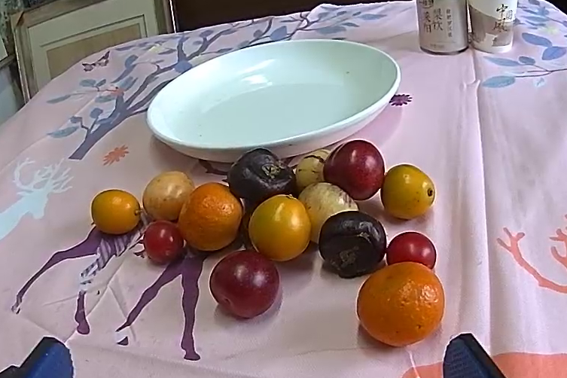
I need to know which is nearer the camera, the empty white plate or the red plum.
red plum
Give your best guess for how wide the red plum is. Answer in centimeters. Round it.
4
